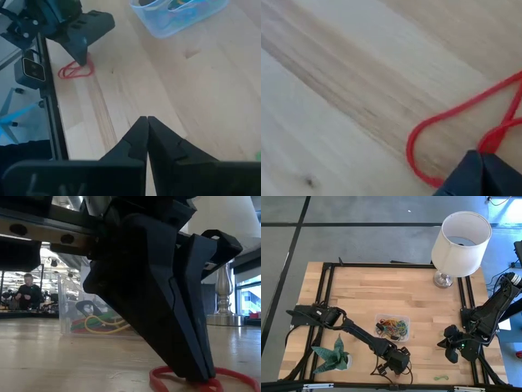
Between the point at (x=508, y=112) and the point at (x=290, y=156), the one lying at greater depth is the point at (x=290, y=156).
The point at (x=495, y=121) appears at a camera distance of 10 centimetres.
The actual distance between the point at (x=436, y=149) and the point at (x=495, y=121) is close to 2 centimetres.
